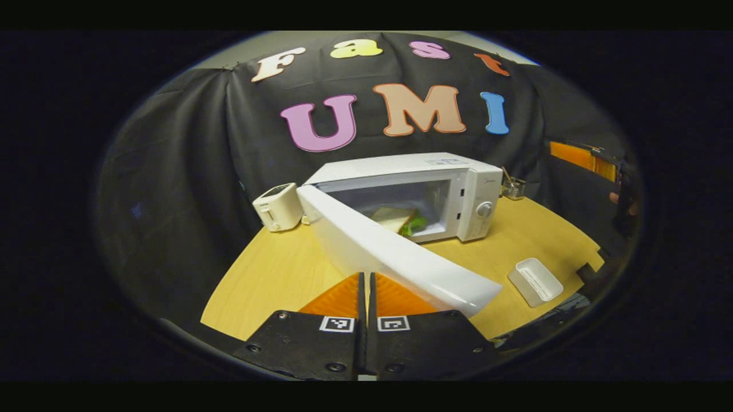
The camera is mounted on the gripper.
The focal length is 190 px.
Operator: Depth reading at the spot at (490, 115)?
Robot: Maybe 584 millimetres.
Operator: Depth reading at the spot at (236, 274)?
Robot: Maybe 406 millimetres.
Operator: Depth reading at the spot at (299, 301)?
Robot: Maybe 319 millimetres.
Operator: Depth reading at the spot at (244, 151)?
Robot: Maybe 626 millimetres.
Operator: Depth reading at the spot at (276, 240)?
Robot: Maybe 576 millimetres.
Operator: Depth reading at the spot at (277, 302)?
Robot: Maybe 314 millimetres.
